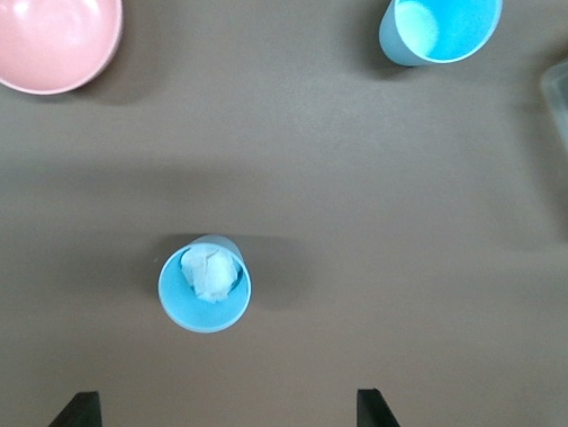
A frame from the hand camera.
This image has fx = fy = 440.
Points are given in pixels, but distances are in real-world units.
[request] Any idea how far the spot at pixel [241, 355] is from the spot at pixel [481, 18]?
[reply] 37.1cm.
[request] Any idea how far the spot at pixel [380, 405] is from the spot at pixel [241, 145]?
[reply] 31.4cm.
[request] Any idea how far the spot at pixel [68, 70] is from the spot at pixel [254, 345]?
[reply] 31.5cm.
